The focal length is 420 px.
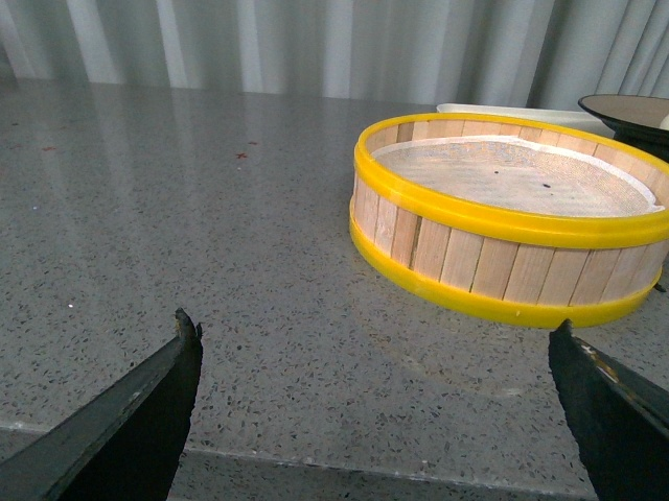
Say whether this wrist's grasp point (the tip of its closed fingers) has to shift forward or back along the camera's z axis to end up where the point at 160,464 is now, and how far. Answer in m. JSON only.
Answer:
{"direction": "back", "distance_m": 0.021}

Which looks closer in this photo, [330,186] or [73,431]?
[73,431]

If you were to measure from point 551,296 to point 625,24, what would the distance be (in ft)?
2.109

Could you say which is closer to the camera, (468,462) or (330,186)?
(468,462)

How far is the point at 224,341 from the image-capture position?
8.47 inches

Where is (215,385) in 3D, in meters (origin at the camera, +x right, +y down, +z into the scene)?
(-0.055, 0.060, 0.192)

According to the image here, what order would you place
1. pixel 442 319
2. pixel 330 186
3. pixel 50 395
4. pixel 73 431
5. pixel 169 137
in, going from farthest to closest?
1. pixel 169 137
2. pixel 330 186
3. pixel 442 319
4. pixel 50 395
5. pixel 73 431

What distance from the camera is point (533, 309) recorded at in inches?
9.01

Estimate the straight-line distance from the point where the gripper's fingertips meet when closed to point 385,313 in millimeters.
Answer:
142

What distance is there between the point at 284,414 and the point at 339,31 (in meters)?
0.674

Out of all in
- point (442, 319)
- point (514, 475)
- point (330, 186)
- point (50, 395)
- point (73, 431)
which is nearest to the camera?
point (73, 431)

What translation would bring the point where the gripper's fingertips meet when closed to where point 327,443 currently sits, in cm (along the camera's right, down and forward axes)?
(-1.1, 5.5, 6.9)

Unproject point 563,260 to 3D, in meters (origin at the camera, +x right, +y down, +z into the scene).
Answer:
(0.118, 0.002, 0.212)

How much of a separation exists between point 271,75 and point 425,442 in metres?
0.705

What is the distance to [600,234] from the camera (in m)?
0.204

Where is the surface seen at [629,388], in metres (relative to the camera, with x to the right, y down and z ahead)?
(0.055, 0.025, 0.076)

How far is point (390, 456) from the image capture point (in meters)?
0.166

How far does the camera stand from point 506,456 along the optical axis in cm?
16.8

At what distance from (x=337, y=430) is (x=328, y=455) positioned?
0.012 metres

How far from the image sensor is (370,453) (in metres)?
0.167

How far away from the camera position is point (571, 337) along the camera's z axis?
3.68 inches

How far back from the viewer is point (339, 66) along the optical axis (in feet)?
2.350

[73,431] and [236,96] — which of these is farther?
[236,96]

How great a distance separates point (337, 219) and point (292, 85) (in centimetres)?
50.8

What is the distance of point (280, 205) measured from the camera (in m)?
0.357

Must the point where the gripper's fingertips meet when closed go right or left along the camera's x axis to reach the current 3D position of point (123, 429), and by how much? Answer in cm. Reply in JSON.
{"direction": "left", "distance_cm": 4.4}

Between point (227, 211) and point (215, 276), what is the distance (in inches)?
3.68
